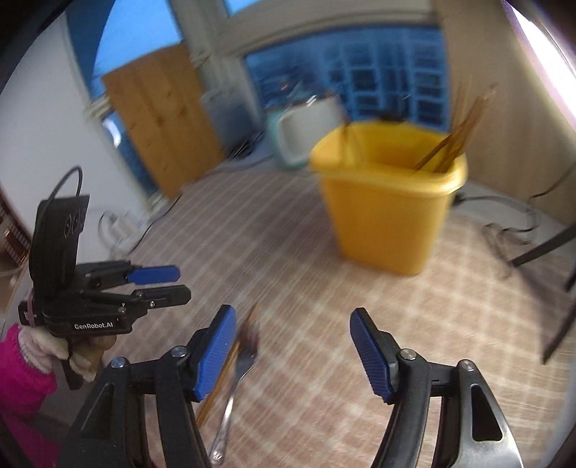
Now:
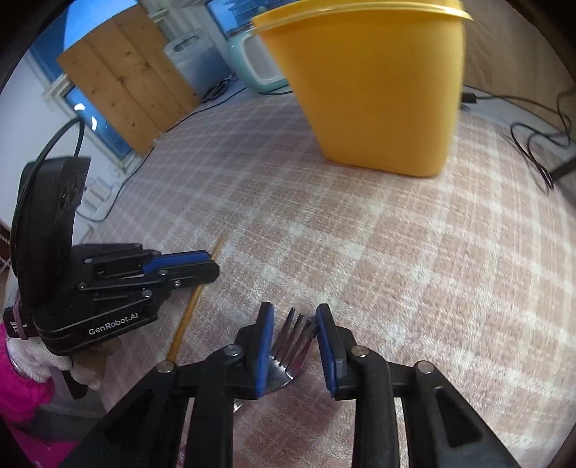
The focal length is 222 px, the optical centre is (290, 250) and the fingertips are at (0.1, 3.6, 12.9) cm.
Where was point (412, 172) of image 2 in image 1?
[401, 272]
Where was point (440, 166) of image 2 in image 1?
[421, 269]
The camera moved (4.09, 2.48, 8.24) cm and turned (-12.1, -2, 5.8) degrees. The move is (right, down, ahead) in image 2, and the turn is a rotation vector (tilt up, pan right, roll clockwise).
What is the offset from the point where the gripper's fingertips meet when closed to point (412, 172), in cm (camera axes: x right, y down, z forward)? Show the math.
In image 1: (401, 272)
Lens distortion: too large to triangulate
Depth by eye ≈ 15.0 cm
Right of the camera ≈ 9.7 cm
Down from the camera ≈ -6.2 cm
Offset = (right, down, depth) − fingertips = (9.7, -6.2, 15.0) − (0.1, 3.6, 12.9) = (9.6, -9.8, 2.1) cm
Between the fingers? no
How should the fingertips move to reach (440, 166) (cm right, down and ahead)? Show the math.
In image 1: (421, 269)
Lens distortion: too large to triangulate
Depth by eye ≈ 13.8 cm
Right of the camera ≈ 11.9 cm
Down from the camera ≈ -6.7 cm
Offset = (right, down, depth) − fingertips = (11.9, -6.7, 13.8) − (0.1, 3.6, 12.9) = (11.8, -10.3, 0.9) cm
Between the fingers? no
